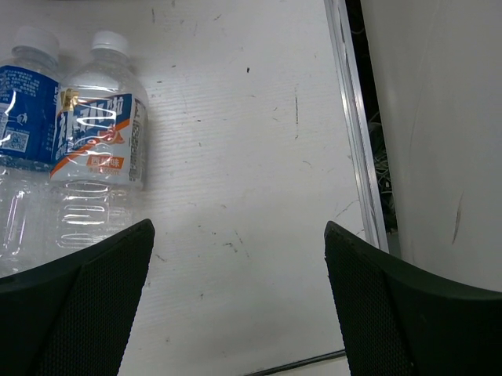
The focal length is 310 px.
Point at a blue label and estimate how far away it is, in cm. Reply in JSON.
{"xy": [28, 93], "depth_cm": 22.9}
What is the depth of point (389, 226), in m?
0.373
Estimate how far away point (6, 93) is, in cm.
22.3
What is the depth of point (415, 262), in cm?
35.4
